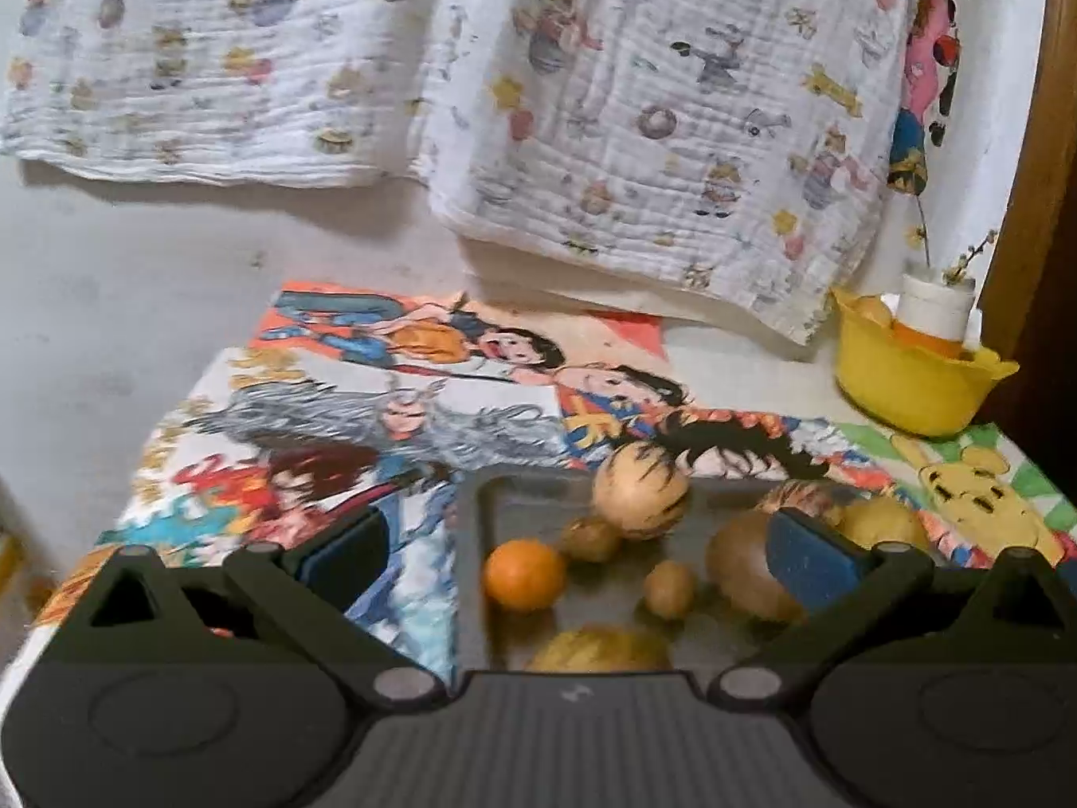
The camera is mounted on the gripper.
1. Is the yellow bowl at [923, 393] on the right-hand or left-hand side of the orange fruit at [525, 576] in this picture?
right
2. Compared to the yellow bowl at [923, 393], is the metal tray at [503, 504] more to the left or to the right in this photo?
left
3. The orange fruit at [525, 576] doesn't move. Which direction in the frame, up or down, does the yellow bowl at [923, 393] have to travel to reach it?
down
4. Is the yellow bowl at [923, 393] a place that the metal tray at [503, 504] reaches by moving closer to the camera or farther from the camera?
farther
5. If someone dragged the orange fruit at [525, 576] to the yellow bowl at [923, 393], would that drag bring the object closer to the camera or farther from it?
farther
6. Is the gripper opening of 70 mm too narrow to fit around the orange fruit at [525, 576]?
No.
